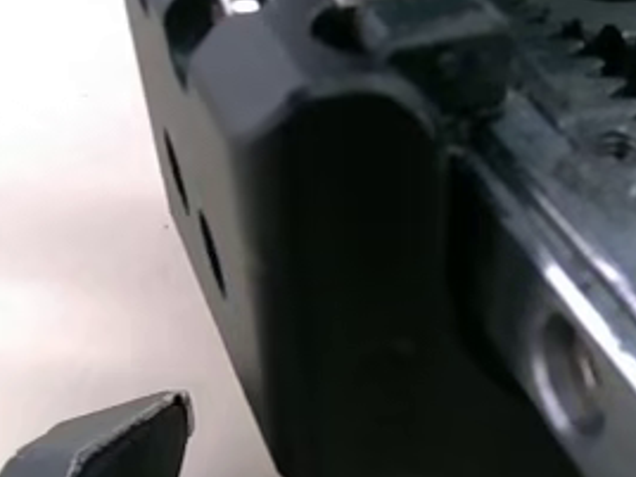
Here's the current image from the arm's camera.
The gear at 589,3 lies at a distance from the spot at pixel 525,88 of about 0.8 cm.
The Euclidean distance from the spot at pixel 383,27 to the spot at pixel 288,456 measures 3.1 cm.
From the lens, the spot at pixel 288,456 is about 6.8 cm away.
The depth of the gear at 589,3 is 6.3 cm.
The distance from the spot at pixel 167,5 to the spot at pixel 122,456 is 3.7 cm.
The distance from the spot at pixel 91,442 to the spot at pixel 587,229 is 4.8 cm.
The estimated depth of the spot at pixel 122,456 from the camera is 8.1 cm.
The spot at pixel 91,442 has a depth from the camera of 8.1 cm.
